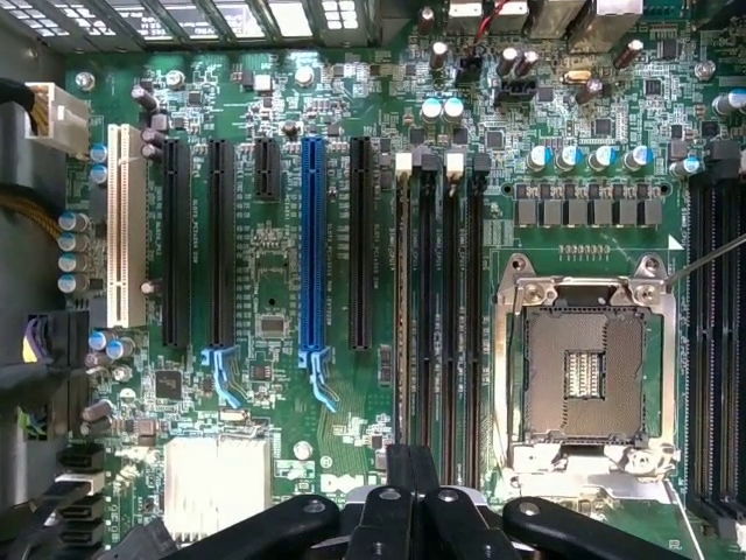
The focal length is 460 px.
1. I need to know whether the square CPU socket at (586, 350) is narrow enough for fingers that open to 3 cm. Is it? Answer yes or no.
no
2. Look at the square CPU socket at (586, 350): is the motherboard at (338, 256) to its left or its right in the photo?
left
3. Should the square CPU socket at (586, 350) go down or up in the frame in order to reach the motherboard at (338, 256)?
up
